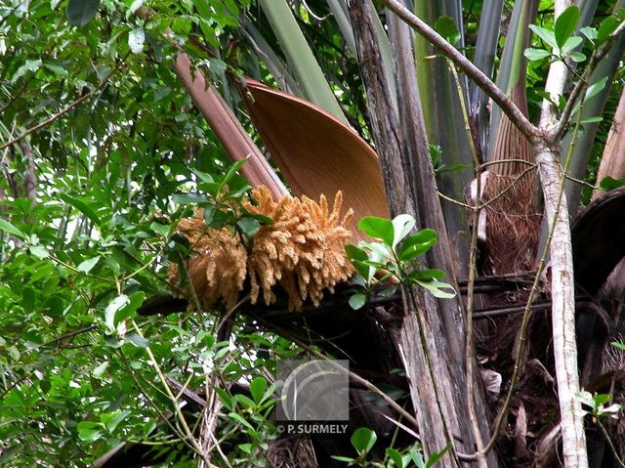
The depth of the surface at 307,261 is 4.623 m.
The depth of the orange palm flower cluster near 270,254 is 4.570 m.
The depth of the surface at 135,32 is 4.984 m.
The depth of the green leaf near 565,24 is 4.170 m.
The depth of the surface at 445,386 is 4.300 m.
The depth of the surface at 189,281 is 4.681 m.
